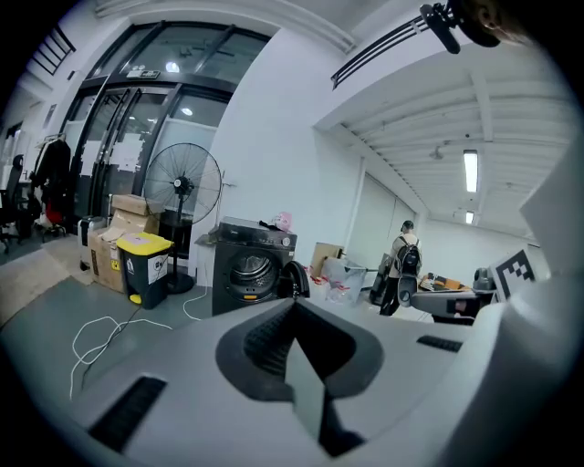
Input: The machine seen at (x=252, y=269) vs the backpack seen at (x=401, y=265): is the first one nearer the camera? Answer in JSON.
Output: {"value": true}
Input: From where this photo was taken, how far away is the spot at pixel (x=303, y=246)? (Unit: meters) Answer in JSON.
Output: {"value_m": 2.029}
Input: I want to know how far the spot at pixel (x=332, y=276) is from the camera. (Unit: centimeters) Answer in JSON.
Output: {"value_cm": 189.4}
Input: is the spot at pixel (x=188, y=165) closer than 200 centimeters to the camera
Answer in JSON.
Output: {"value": true}
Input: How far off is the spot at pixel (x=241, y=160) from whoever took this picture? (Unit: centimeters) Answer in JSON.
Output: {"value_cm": 144.7}
